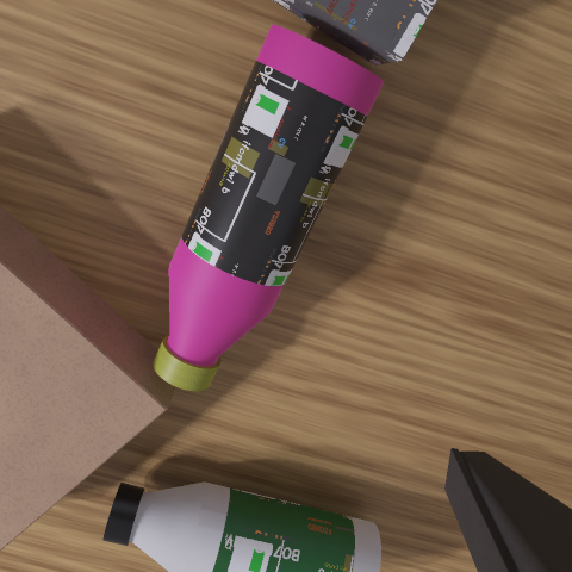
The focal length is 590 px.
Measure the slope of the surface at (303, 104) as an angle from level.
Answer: 4 deg
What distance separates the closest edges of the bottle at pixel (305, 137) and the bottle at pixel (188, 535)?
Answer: 6.6 centimetres
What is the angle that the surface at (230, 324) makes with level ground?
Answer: 33 deg
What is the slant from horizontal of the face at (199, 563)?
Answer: 6 deg
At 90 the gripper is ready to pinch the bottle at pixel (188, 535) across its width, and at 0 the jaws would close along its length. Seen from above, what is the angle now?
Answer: 14 deg
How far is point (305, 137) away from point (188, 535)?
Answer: 20.5 centimetres
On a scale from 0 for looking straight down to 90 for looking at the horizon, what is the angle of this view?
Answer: 19 deg
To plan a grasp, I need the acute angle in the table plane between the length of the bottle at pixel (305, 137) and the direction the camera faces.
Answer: 27 deg
